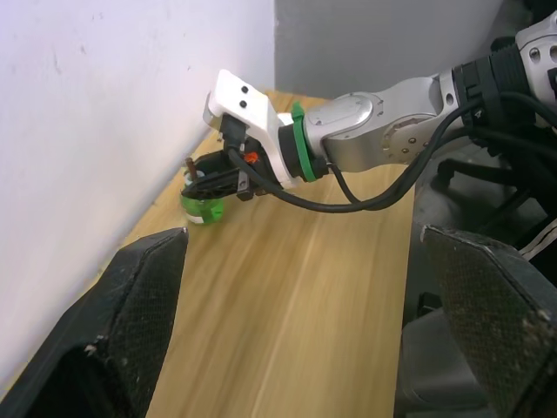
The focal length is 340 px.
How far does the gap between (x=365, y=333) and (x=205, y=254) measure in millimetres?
177

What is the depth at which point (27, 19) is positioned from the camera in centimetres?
24.2

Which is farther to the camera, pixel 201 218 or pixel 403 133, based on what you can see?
pixel 201 218

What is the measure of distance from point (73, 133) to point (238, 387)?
256 millimetres

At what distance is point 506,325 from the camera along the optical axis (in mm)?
67

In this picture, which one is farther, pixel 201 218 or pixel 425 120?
pixel 201 218

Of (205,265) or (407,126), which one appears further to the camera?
(205,265)

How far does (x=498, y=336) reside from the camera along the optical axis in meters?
0.069

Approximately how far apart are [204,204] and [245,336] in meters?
0.146

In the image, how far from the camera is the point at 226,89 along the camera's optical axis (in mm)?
264

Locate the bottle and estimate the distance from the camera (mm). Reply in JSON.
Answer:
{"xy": [202, 210], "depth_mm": 377}

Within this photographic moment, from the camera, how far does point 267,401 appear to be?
0.272 meters

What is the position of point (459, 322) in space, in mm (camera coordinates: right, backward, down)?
(45, -84, 28)

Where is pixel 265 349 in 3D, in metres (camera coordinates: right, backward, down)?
(-0.011, -0.299, 0.123)

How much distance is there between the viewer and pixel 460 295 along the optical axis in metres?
0.084

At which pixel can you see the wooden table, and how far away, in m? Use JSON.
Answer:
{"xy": [287, 305], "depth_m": 0.326}

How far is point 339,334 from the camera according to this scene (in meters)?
0.306

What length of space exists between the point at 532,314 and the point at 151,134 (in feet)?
1.324

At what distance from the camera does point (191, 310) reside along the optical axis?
32.5cm
